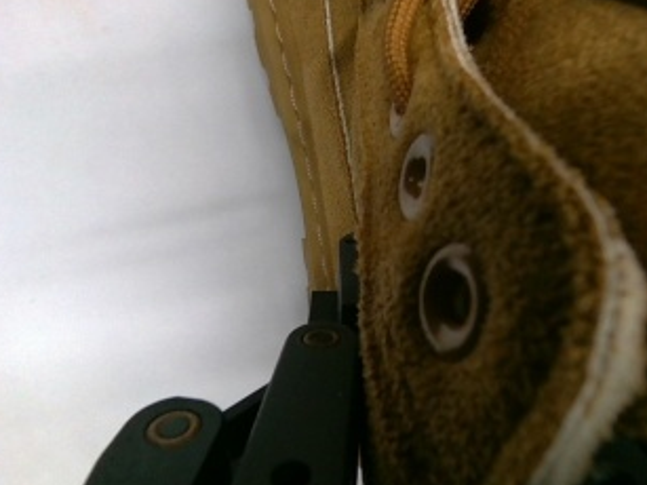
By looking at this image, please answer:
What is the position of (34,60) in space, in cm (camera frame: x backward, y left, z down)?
(-16.3, 9.9, -6.3)

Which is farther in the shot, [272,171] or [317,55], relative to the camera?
[272,171]

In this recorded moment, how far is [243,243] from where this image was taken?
0.595 ft

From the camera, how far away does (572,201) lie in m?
0.052

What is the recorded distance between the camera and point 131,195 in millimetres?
174

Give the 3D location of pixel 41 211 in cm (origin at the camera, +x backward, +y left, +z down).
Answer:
(-17.1, 10.2, -1.1)

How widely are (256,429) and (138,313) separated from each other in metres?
0.131

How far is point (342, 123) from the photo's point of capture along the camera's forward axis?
0.128m

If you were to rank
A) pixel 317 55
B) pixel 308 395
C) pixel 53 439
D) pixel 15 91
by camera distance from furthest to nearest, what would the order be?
pixel 53 439 → pixel 15 91 → pixel 317 55 → pixel 308 395

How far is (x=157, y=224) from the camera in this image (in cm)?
17.6

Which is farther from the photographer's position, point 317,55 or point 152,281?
point 152,281

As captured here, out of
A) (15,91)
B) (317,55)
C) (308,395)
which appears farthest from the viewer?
(15,91)

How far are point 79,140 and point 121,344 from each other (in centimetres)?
7.8

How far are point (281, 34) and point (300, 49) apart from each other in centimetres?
1.6

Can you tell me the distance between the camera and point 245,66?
171 millimetres

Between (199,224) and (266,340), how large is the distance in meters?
0.054

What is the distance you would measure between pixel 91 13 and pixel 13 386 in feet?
0.460

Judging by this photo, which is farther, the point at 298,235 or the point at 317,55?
the point at 298,235

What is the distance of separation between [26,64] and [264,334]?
0.128m

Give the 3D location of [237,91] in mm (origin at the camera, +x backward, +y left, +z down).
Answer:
(-172, 32, -56)

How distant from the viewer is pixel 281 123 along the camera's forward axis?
0.567 ft

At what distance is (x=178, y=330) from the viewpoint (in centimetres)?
18.3

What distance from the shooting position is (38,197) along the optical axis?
17.0 centimetres
